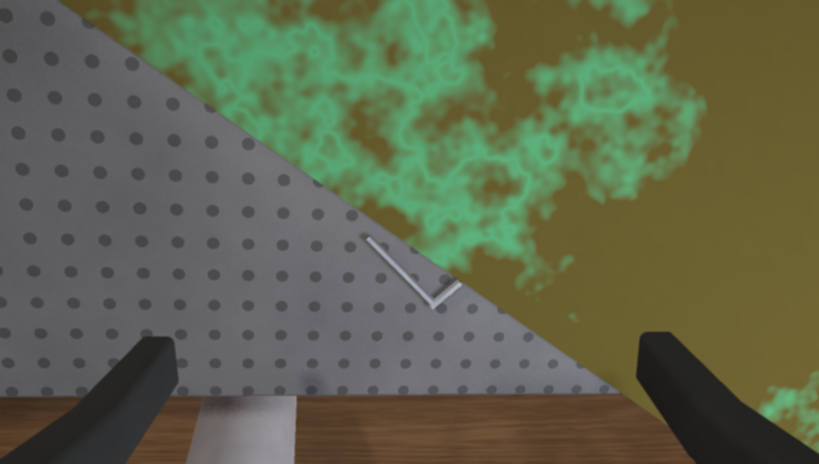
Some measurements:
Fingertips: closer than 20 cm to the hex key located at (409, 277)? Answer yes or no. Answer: Yes.
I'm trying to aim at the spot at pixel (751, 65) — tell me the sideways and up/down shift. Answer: Right 12.7 cm, up 5.7 cm.
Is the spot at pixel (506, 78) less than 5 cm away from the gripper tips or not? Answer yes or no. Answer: No.
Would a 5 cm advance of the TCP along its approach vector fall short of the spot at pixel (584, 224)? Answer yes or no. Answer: Yes.
